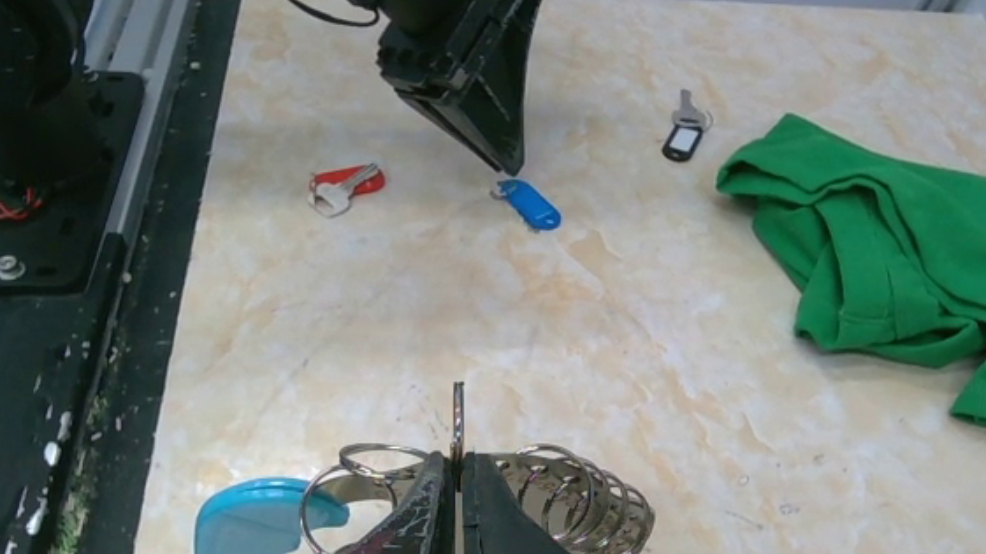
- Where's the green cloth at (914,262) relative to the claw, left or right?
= right
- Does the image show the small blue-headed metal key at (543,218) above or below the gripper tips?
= above
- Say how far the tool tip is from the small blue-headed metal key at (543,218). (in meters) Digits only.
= 0.316
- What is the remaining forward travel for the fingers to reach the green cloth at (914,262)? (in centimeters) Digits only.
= 22.1
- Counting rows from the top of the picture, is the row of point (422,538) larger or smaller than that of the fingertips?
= larger
